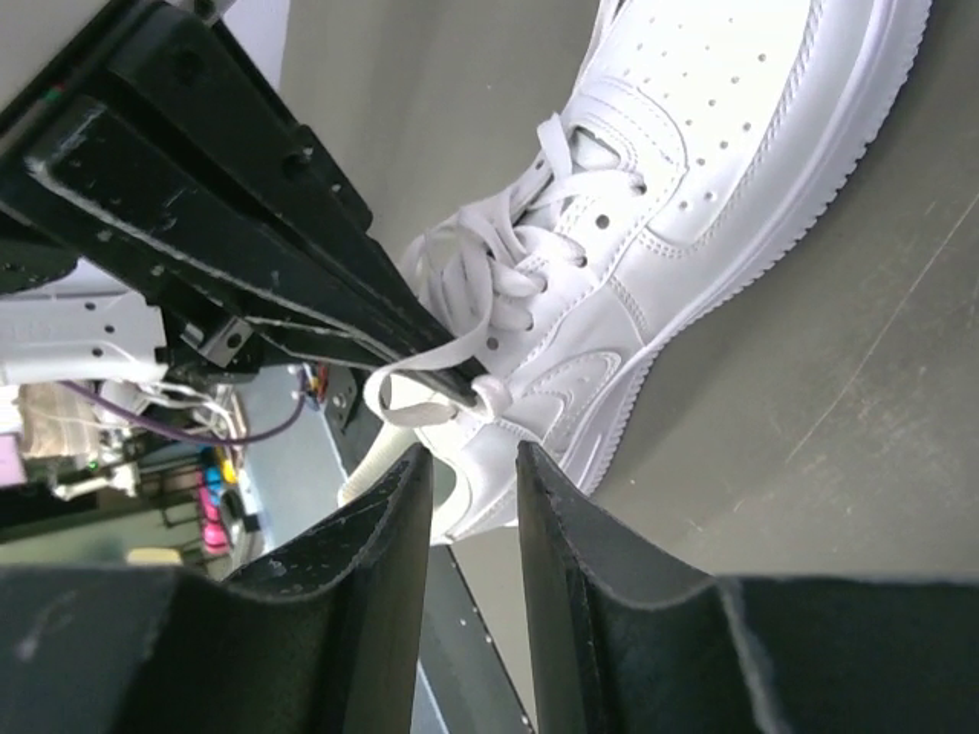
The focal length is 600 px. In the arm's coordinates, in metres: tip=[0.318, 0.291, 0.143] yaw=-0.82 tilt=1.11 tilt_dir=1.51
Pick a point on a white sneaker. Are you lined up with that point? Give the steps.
White sneaker: at (719, 118)
Going straight down, the gripper lands at: (750, 395)
Offset right in the picture: about 0.020 m, after correcting for the viewing angle (in raw pixels, the point is left of the landing spot)
Offset up in the picture: about 0.086 m
Picture right, in the arm's axes = (cos(yaw), sin(yaw)) = (cos(-0.82), sin(-0.82)) = (0.682, -0.731)
Picture up, in the arm's axes = (-sin(yaw), cos(yaw)) = (0.731, 0.682)
Move = offset right * picture right + offset up * picture up = 0.020 * (0.682, -0.731) + 0.086 * (0.731, 0.682) = (0.077, 0.044) m
Target = tip + move = (0.318, 0.291) + (0.077, 0.044) = (0.395, 0.335) m
Length of the move = sqrt(0.077^2 + 0.044^2) = 0.089 m
Lined up (within 0.02 m)? 0.089 >= 0.02, so no
